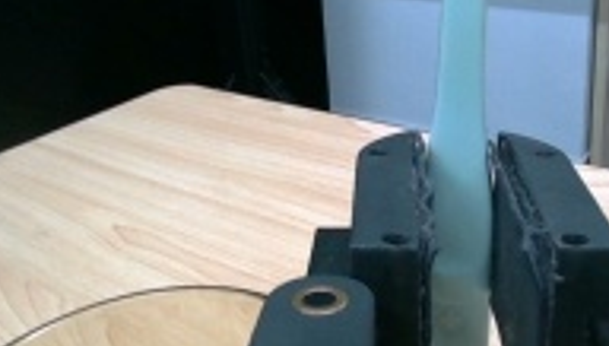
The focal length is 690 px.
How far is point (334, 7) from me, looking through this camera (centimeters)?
171.6
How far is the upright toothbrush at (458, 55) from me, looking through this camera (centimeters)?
9.6
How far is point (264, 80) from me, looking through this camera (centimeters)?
164.5
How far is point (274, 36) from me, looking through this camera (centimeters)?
165.6
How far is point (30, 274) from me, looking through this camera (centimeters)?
36.4
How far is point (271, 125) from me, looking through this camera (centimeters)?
50.2
